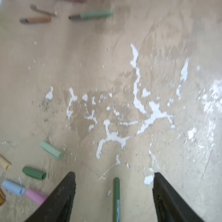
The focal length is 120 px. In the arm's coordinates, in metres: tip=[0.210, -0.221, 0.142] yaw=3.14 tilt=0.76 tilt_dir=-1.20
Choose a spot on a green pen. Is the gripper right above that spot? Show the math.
Green pen: at (116, 197)
Where the gripper would land: (137, 158)
Offset right in the image ~ -0.037 m
Offset up in the image ~ -0.059 m
Image right, in the arm's axes = (cos(yaw), sin(yaw)) = (cos(3.14), sin(3.14)) = (-1.000, 0.002)
Image up, in the arm's axes = (-sin(yaw), cos(yaw)) = (-0.002, -1.000)
Move = offset right * image right + offset up * image up = -0.037 * (-1.000, 0.002) + (-0.059) * (-0.002, -1.000) = (0.037, 0.059) m
Goal = tip + move = (0.210, -0.221) + (0.037, 0.059) = (0.247, -0.162) m
Distance to move = sqrt(0.037**2 + 0.059**2) = 0.070 m
Lined up (within 0.02 m)? 0.070 >= 0.02, so no
